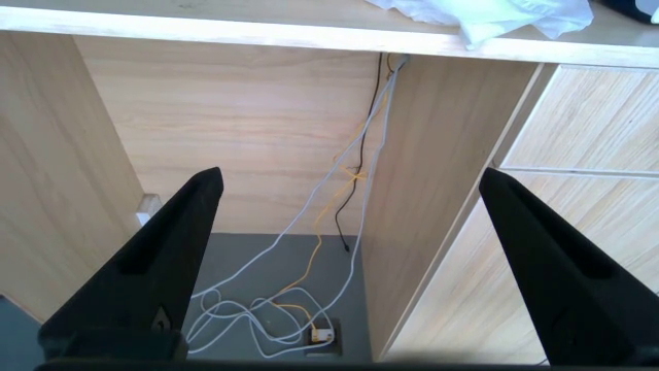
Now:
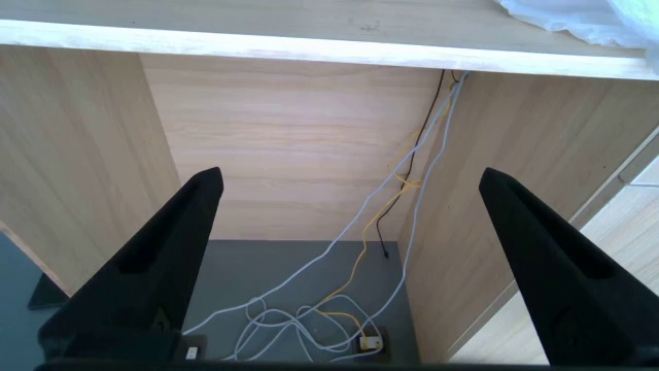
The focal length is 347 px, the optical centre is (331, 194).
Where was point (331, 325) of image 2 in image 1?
[283, 317]
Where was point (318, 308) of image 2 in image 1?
[273, 300]
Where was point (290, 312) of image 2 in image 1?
[244, 304]
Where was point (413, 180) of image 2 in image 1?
[361, 173]
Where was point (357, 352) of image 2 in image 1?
[308, 344]
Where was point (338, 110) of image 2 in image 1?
[281, 102]
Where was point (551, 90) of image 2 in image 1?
[453, 76]
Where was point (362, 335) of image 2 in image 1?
[313, 327]
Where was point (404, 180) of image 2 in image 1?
[353, 173]
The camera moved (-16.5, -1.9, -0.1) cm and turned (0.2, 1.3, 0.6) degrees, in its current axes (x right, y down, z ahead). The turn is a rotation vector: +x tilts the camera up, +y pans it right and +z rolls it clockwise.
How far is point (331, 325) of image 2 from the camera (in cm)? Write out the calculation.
Match in image 1: (283, 317)
Lens distortion: small
With the camera's turn undone = (283, 317) rotated by (-0.2, -1.3, -0.6) degrees = (276, 319)
Parallax in x = 276 - 331 = -55 px
Pixels from centre = 276 - 331 = -55 px
Depth = (focal length * move right - pixels from centre * move ahead) / parallax = (347 * (-16.5) - (-55) * (-0.1)) / (-55) = (-5725.5 - 5.5) / (-55) = -5731 / (-55) = 104.2 cm
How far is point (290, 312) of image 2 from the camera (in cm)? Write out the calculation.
Match in image 1: (244, 304)
Lens distortion: small
With the camera's turn undone = (244, 304) rotated by (-0.2, -1.3, -0.6) degrees = (237, 307)
Parallax in x = 237 - 290 = -53 px
Pixels from centre = 237 - 331 = -94 px
Depth = (focal length * move right - pixels from centre * move ahead) / parallax = (347 * (-16.5) - (-94) * (-0.1)) / (-53) = (-5725.5 - 9.4) / (-53) = -5734.9 / (-53) = 108.2 cm
